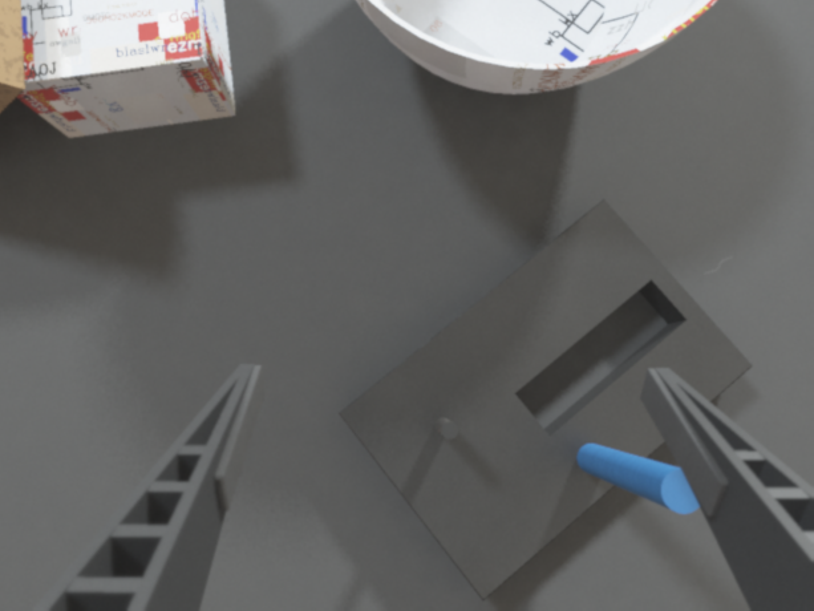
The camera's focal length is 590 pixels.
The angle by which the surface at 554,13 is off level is 0°.
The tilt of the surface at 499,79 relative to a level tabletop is 76°.
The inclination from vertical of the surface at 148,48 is 90°.
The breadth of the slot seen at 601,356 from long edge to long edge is 0.017 meters.
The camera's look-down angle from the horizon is 82°.
